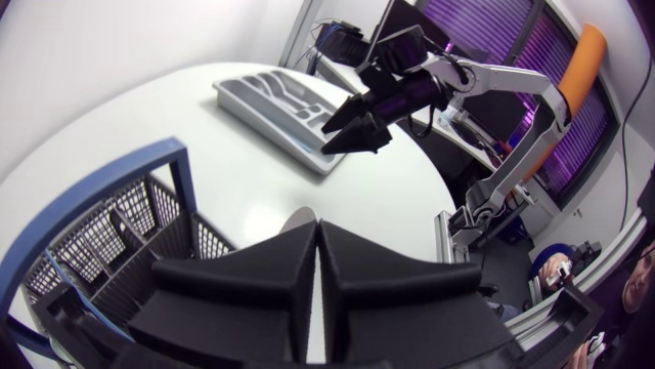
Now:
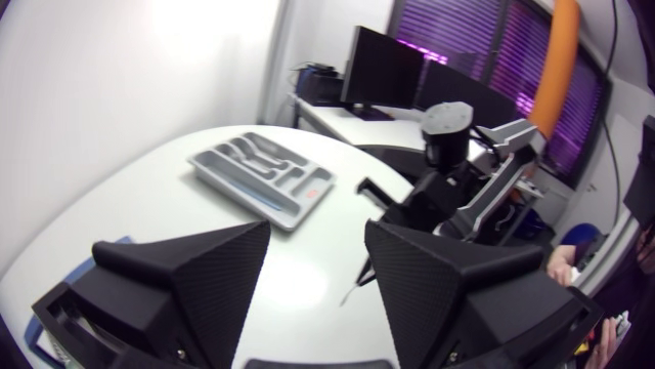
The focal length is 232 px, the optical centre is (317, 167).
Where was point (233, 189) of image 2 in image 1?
[267, 120]
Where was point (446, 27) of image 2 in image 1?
[470, 18]
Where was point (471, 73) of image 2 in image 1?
hidden
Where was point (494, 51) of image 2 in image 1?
[514, 55]
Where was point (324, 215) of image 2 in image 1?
[353, 165]
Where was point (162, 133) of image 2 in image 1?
[181, 59]
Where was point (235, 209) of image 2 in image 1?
[263, 143]
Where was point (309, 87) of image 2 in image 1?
[333, 43]
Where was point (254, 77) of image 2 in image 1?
[280, 22]
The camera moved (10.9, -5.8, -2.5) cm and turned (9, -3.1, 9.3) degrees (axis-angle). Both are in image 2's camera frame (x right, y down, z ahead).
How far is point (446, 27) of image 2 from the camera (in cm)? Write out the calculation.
Same point in image 1: (470, 18)
Lens distortion: too large to triangulate
Depth by eye ≈ 173.6 cm
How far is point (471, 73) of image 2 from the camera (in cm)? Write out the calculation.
Same point in image 1: hidden, so can't triangulate
Depth by eye ≈ 185.1 cm
